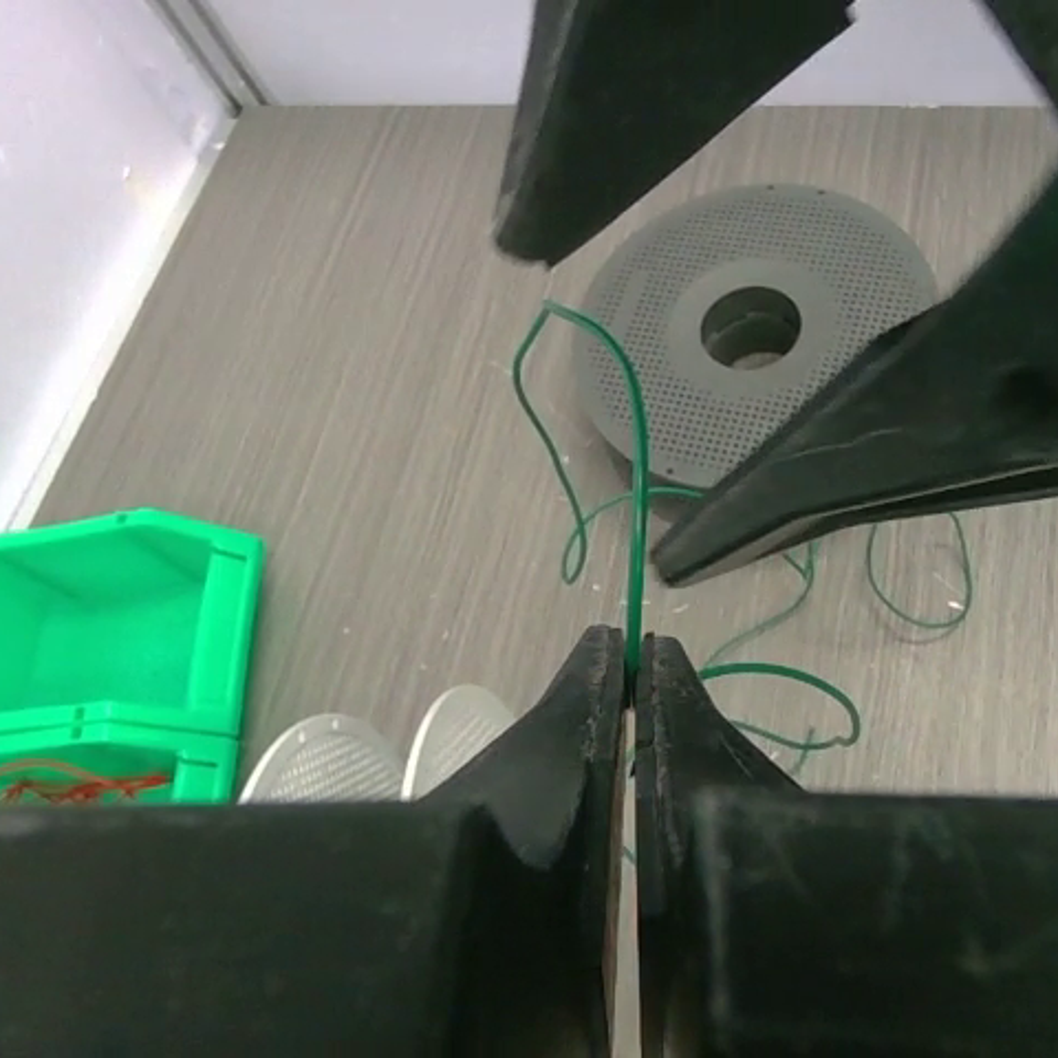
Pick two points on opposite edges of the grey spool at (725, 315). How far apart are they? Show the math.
Physical size: about 16.3 cm
Edge pixels: (641, 385), (862, 203)
Apparent size = sqrt((862 - 641)^2 + (385 - 203)^2) = 286 px
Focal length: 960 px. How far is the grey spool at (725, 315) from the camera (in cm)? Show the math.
Distance = focal length * physical size / apparent size = 960 * 16.3 / 286 = 54.7 cm
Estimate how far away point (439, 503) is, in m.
0.588
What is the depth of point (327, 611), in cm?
57.3
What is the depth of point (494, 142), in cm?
71.2
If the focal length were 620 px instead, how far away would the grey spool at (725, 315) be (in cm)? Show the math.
Distance = focal length * physical size / apparent size = 620 * 16.3 / 286 = 35.3 cm
